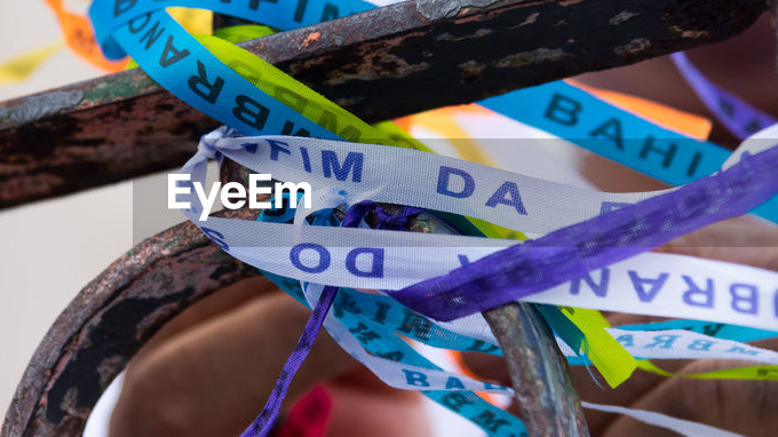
How far is the purple ribbon at (618, 235) from me, looking through this camera? 38.9 cm
What's the camera's distance to the yellow ribbon at (397, 135)? 44.1 cm
